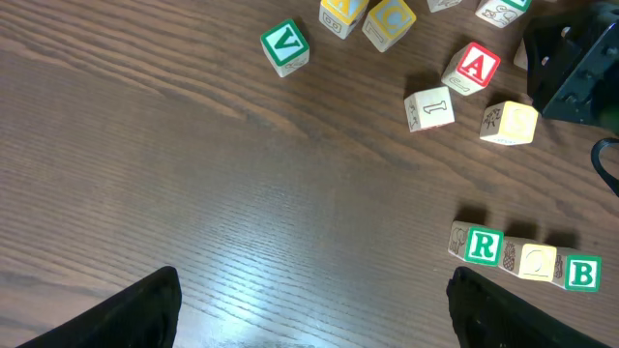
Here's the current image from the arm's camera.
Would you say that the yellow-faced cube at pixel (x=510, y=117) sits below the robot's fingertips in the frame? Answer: No.
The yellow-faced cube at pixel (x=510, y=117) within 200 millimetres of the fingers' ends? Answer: No.
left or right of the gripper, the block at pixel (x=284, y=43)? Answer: Left.
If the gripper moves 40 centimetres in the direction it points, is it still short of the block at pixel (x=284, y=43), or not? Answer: No.
